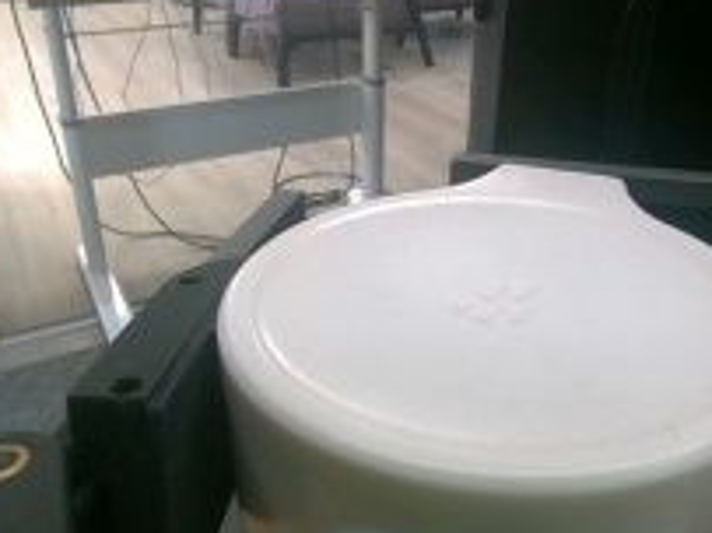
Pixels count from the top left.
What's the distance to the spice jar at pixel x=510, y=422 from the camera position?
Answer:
6.1 centimetres.
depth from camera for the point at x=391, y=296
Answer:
7.7 centimetres.
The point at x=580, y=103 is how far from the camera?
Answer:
152.6 centimetres.
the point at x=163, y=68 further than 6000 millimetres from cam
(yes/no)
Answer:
No.
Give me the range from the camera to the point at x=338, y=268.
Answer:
8.2 centimetres.
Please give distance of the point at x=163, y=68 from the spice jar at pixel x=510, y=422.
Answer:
346.4 centimetres.
